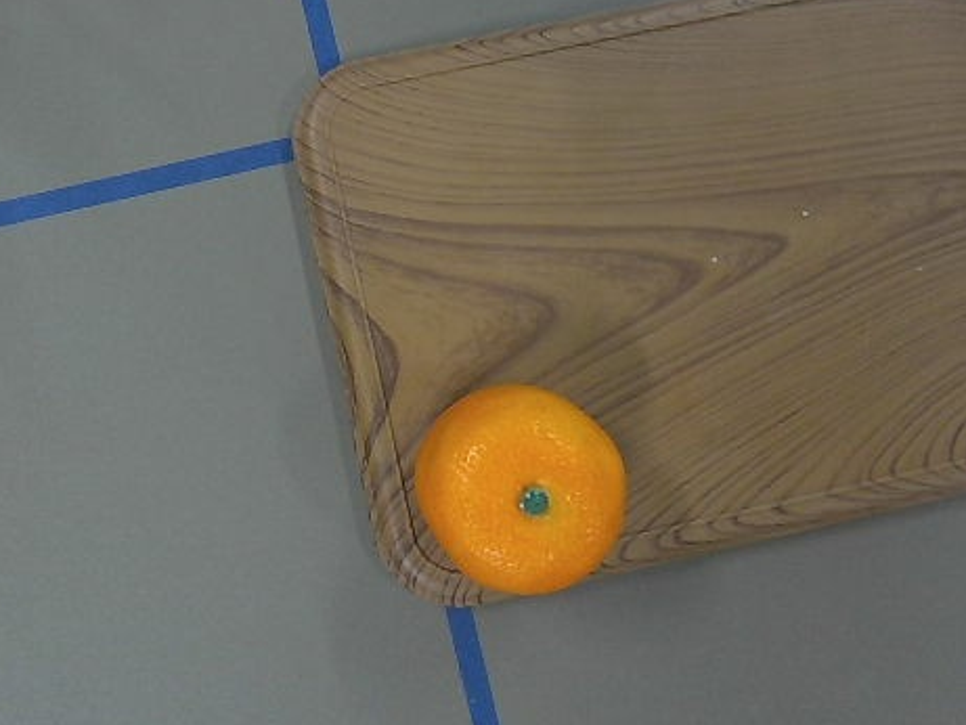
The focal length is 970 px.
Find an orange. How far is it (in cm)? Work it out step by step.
Position in the image: (520, 478)
Edge pixels: (444, 412), (597, 564)
Size in pixels = √((597 - 444)² + (564 - 412)²) = 216 px
Real size ≈ 7.1 cm
Depth = focal length · real size / size in pixels = 970 · 7.1 / 216 = 31.9 cm
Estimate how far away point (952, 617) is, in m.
0.380
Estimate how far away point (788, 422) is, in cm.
37.9
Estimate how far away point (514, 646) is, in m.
0.377
